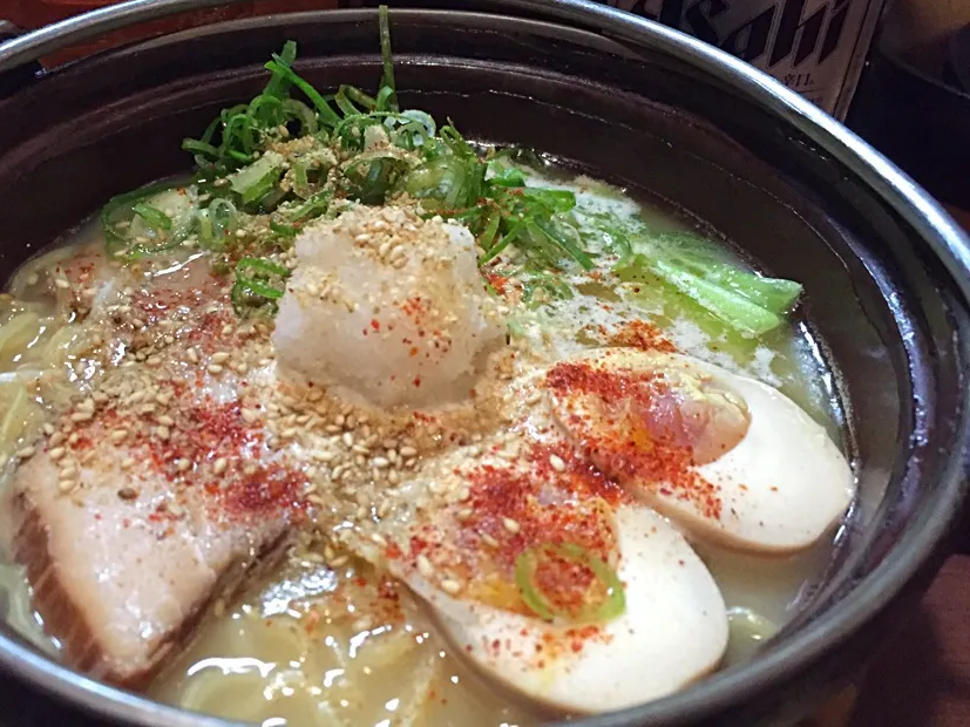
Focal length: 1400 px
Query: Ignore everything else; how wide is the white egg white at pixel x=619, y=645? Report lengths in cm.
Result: 4.4
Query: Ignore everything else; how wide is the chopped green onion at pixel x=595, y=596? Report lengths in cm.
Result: 1.3
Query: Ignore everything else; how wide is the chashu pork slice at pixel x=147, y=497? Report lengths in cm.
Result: 4.8
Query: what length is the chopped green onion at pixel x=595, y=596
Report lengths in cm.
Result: 1.9
